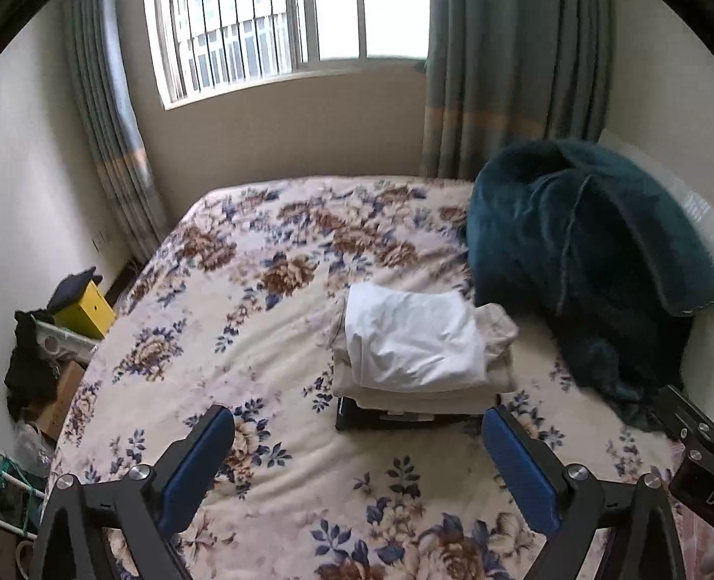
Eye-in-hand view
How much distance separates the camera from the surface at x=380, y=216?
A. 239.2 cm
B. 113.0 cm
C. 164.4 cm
B
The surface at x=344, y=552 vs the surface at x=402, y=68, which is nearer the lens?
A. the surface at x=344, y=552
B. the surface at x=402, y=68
A
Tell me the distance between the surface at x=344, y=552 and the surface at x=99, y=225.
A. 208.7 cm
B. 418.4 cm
A
